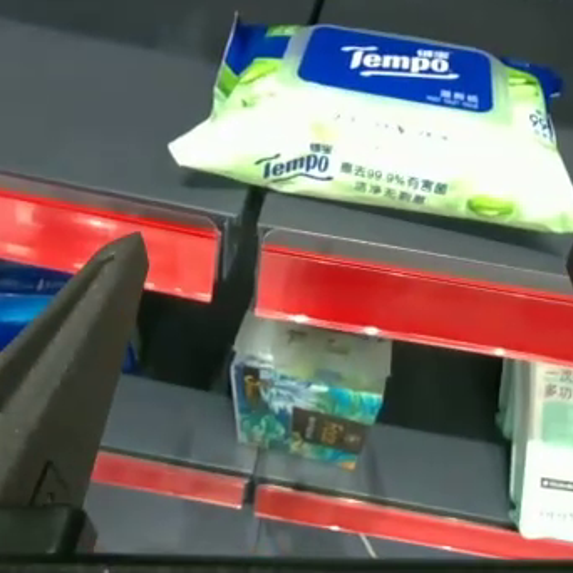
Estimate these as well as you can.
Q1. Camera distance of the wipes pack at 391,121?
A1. approx. 25.4 centimetres

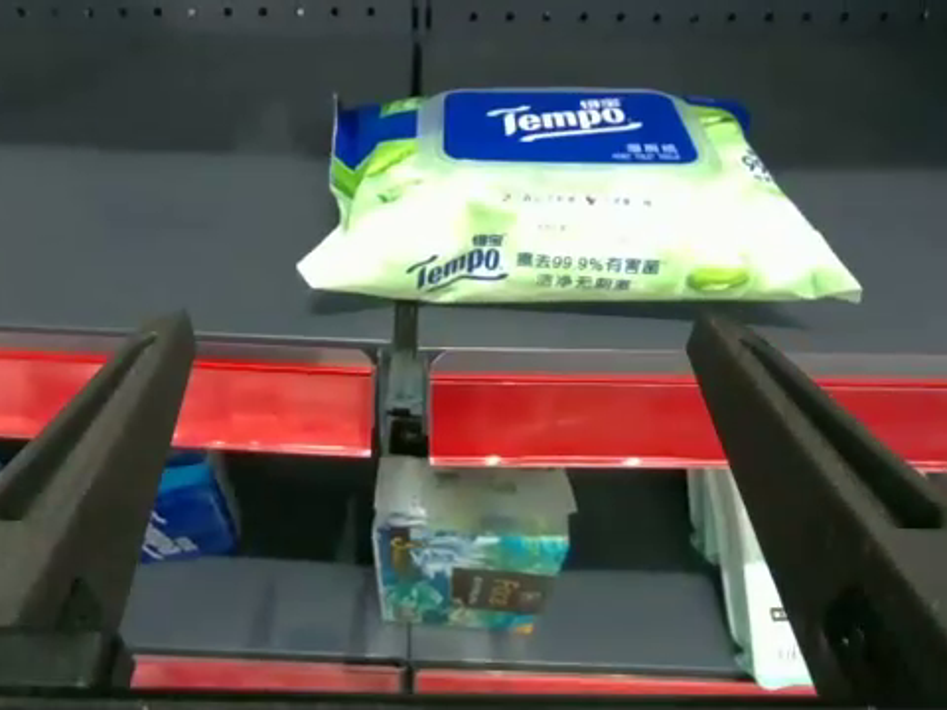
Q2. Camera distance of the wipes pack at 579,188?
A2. approx. 23.4 centimetres

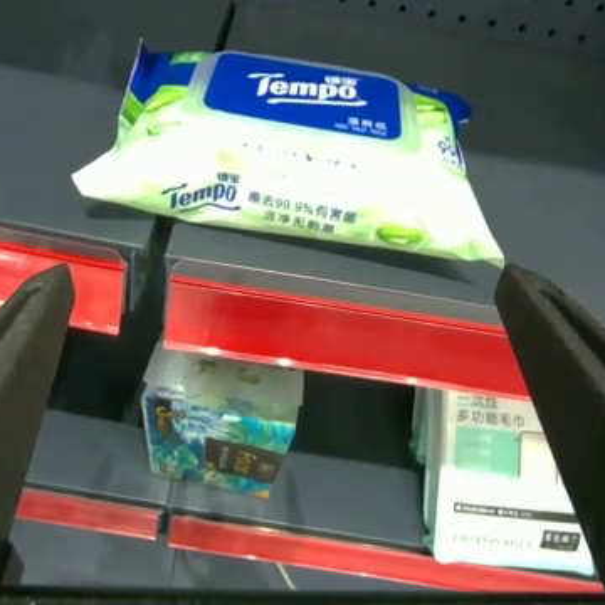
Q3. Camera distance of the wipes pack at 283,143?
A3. approx. 25.2 centimetres

